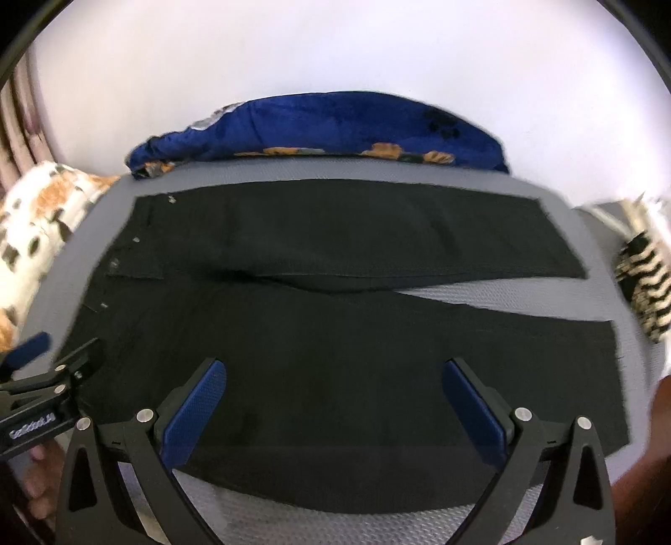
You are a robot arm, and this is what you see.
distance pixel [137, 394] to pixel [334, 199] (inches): 13.5
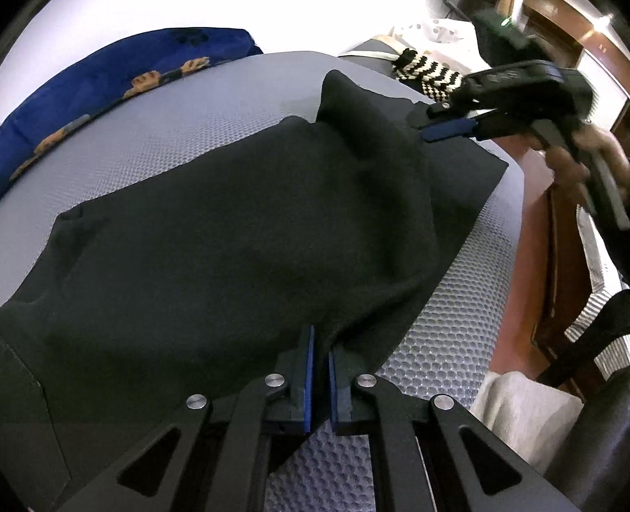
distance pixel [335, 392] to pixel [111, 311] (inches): 5.2
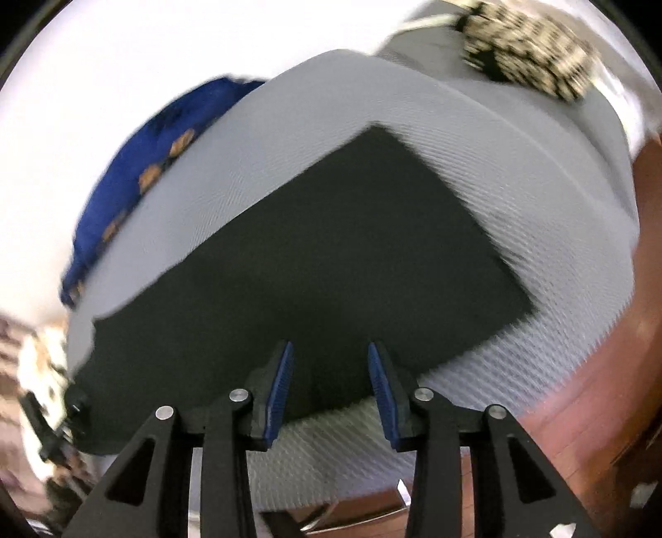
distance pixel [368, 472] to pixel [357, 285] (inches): 4.4
